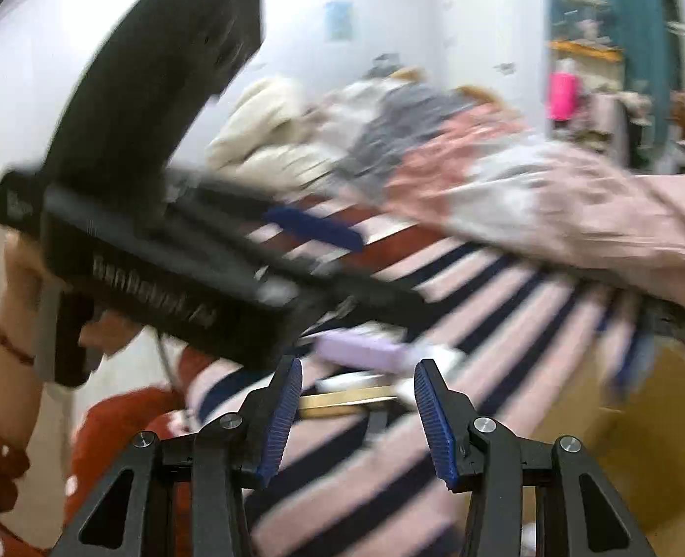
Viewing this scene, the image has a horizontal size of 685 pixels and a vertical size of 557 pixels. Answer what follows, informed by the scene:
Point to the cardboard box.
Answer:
(650,446)

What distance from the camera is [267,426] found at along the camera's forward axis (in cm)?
7.5

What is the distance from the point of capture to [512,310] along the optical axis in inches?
15.12

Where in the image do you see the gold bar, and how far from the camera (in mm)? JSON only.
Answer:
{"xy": [350, 403], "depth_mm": 290}

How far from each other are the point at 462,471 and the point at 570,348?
1.230 feet

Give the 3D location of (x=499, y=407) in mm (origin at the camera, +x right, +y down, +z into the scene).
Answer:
(168, 137, 273)

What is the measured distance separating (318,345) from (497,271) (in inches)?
12.58

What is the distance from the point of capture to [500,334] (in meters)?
0.353

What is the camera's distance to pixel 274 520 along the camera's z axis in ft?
0.678

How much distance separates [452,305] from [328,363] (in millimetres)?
190

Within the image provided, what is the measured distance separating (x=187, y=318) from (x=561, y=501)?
0.107m

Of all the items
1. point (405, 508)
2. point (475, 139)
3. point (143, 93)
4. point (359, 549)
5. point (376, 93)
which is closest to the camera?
point (143, 93)

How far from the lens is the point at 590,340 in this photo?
31.5 cm

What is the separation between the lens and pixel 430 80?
2713 millimetres

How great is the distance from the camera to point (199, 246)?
74 millimetres

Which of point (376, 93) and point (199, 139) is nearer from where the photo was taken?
point (376, 93)

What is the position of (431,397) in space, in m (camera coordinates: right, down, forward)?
(0.029, 0.039, 0.092)

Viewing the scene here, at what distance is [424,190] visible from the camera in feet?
1.880

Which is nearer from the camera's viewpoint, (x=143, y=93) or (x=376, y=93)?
(x=143, y=93)
